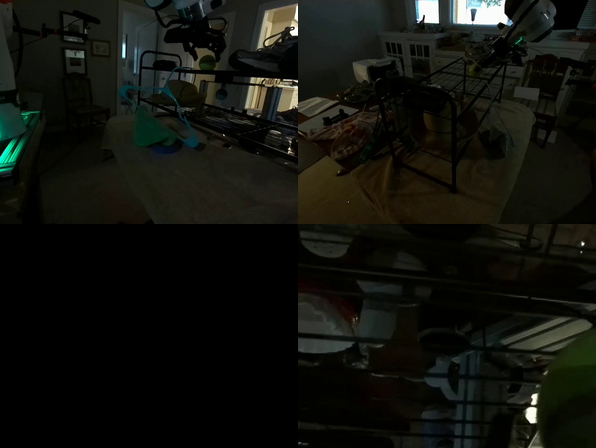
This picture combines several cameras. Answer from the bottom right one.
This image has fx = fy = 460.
Which is further off, the spot at (391, 439) or the spot at (503, 394)?
The spot at (391, 439)
how far away is the spot at (479, 401) from the camera in this shot
In cm, please.
Around 68.9 cm
Depth-wise, which is further back, the spot at (315, 331) or the spot at (461, 256)?
The spot at (315, 331)
From the camera, how far is the spot at (416, 423)? In cm, please.
Around 112.0 cm
Find the depth of the spot at (350, 326). In cm, please.
Around 68.1 cm
Distance, the spot at (315, 331) to the spot at (503, 394)? In cm, please.
Around 29.1 cm
Next, the distance between the spot at (350, 326) and the spot at (391, 439). In cm, please.
Around 56.7 cm
